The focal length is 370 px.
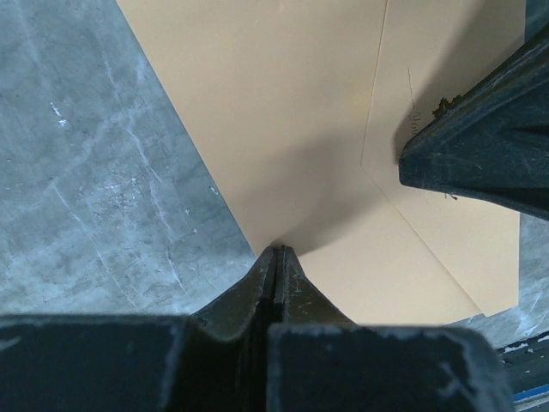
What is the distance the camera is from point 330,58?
0.111m

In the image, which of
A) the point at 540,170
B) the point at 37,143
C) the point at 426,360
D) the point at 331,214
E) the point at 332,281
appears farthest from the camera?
the point at 332,281

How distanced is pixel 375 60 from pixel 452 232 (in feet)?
0.270

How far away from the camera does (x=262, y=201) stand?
0.137 m

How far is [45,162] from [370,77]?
0.107 m

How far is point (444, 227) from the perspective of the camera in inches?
5.95

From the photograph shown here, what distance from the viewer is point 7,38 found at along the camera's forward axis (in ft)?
0.336

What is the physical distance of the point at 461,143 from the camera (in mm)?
104

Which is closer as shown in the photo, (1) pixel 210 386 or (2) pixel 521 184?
(1) pixel 210 386

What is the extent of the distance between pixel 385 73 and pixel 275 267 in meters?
0.070

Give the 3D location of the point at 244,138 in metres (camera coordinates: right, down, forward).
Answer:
(-0.010, -0.022, 0.123)

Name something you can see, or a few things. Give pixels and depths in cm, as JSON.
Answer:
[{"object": "envelope", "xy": [292, 112], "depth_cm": 11.9}, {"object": "grey marbled table", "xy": [44, 172], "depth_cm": 12.4}]

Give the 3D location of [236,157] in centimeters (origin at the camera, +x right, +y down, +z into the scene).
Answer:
(-1.3, -1.6, 12.6)

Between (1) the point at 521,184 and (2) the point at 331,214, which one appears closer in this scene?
(1) the point at 521,184

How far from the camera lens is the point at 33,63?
0.349 feet

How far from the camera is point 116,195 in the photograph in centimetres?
13.1

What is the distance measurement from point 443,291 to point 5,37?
0.621ft

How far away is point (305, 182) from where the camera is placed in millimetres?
134
